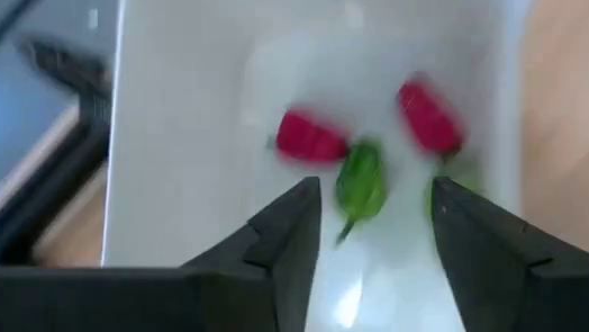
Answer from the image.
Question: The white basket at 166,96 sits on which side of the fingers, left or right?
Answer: left

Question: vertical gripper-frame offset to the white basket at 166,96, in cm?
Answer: up: 2.0 cm

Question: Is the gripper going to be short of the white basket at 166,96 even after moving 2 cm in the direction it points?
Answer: yes

